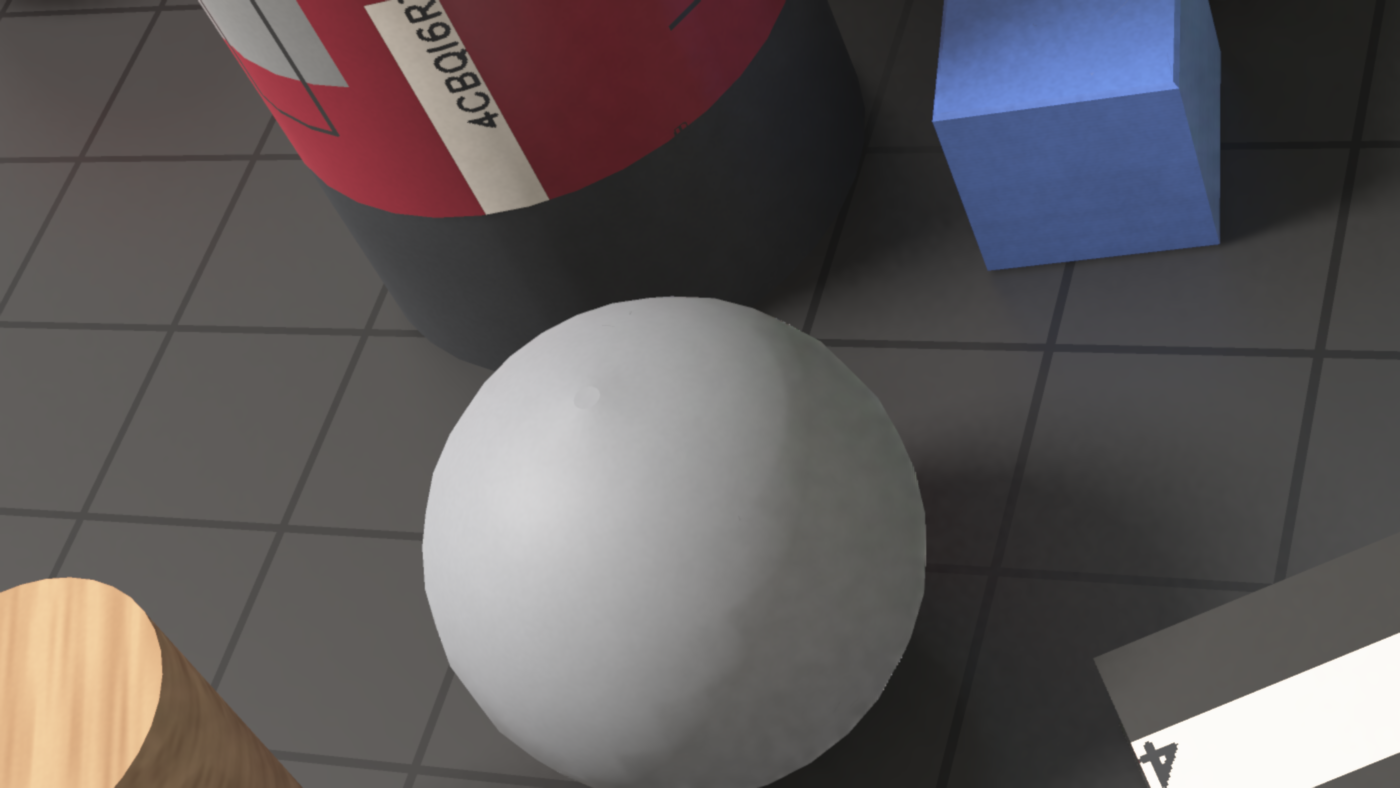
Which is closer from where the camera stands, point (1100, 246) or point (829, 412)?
point (829, 412)

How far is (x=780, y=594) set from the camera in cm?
30.6

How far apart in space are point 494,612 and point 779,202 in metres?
0.109

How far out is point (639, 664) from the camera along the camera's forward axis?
30.6cm

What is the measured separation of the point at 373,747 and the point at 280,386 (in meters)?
0.079

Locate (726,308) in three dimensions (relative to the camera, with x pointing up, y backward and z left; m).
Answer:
(0.011, -0.328, -0.003)

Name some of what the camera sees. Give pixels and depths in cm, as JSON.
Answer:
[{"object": "ball", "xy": [674, 547], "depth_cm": 30.3}]

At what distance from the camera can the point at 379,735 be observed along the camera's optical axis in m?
0.377

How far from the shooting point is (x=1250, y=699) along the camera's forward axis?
1.029 feet

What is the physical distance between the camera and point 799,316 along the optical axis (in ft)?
1.313

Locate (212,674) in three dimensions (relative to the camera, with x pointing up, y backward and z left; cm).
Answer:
(-4.4, -39.5, 7.6)

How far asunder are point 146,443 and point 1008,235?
0.152 meters

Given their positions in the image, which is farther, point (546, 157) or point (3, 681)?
point (546, 157)

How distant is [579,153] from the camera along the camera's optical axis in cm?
37.0

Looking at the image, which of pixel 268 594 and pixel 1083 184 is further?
pixel 268 594

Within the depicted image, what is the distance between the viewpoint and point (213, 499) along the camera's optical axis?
0.418 m

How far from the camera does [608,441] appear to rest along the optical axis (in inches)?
12.12

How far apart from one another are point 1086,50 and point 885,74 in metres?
0.067
